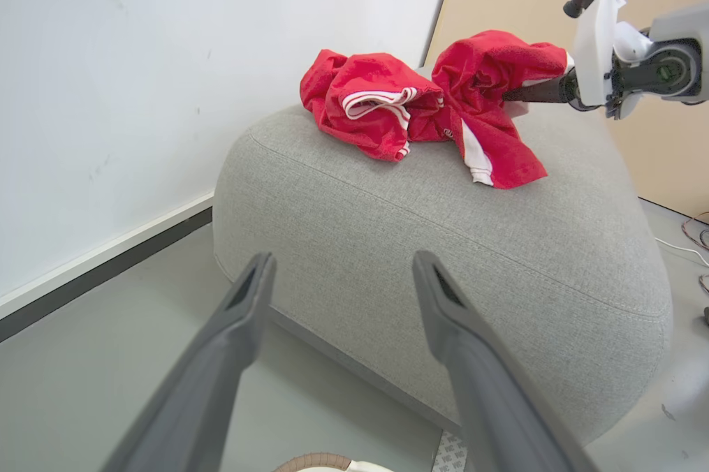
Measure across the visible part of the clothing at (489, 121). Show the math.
True size ≈ 16.5 cm
Edges: (476, 181), (510, 34)
Size in pixels = √((510 - 476)² + (181 - 34)²) = 151 px
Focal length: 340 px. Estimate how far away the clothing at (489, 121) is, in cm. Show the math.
Distance from the camera = focal length × true size / size in pixels = 340 × 16.5 / 151 = 37.2 cm
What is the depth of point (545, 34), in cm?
115.9
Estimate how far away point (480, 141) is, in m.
0.38
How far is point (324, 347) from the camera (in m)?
0.48
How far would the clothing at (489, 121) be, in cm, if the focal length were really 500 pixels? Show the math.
Distance from the camera = focal length × true size / size in pixels = 500 × 16.5 / 151 = 54.6 cm
